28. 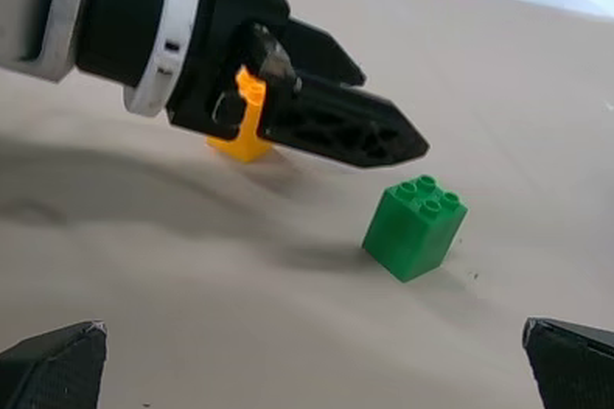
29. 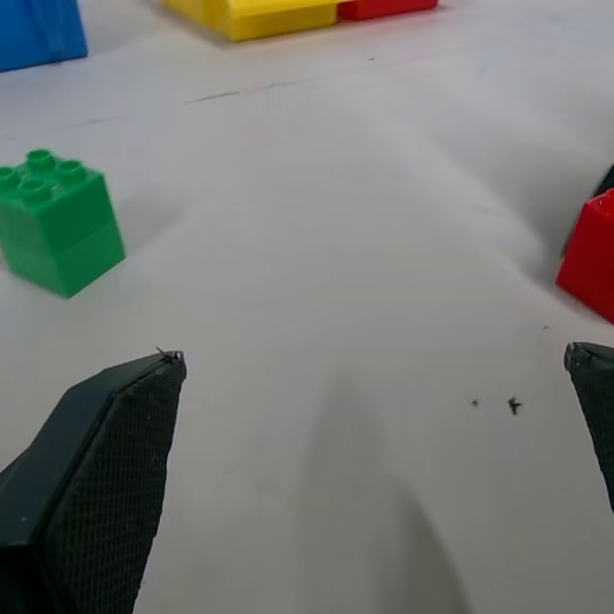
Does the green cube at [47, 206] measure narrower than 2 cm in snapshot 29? no
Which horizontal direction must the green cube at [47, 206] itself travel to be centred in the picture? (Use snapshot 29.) right
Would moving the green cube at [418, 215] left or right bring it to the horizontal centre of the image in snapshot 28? left
